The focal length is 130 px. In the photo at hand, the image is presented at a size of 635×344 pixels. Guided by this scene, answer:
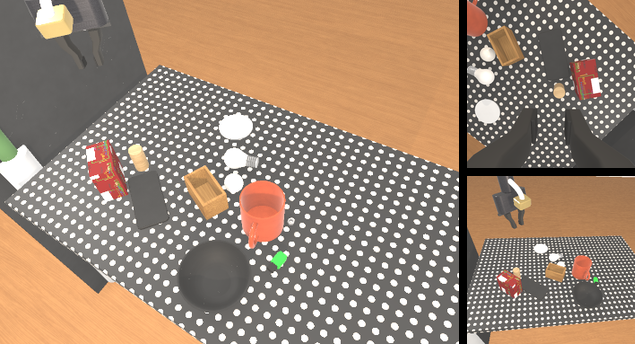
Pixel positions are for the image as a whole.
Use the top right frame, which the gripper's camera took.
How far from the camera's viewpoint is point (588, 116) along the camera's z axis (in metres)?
0.437

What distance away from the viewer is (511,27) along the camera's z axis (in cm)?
39.7

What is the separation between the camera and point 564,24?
1.277ft

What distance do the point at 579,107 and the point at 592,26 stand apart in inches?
9.84

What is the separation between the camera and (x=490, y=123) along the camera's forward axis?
1.491ft

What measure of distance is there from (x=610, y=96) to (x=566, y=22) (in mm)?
263

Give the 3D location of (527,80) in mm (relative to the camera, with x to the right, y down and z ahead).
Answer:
(-77, -12, 425)

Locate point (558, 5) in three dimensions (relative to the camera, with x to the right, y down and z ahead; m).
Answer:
(0.020, -0.227, 0.380)

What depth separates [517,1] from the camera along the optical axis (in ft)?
1.258

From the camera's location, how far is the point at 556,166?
47.7 cm

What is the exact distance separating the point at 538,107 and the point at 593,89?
19.8cm

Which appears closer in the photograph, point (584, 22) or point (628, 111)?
point (584, 22)

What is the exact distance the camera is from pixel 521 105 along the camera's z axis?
44.1 centimetres

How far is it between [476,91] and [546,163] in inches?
13.92

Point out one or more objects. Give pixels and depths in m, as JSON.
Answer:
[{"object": "bulb", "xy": [481, 75], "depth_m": 0.380}, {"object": "bin", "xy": [505, 46], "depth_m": 0.405}, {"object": "ball", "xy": [487, 54], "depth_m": 0.375}, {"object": "cylinder", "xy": [559, 90], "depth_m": 0.361}, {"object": "box", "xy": [585, 78], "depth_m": 0.317}, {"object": "coaster", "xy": [487, 111], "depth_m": 0.447}]

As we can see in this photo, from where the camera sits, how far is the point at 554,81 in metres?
0.421

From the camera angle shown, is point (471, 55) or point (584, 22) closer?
point (584, 22)

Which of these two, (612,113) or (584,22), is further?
(612,113)
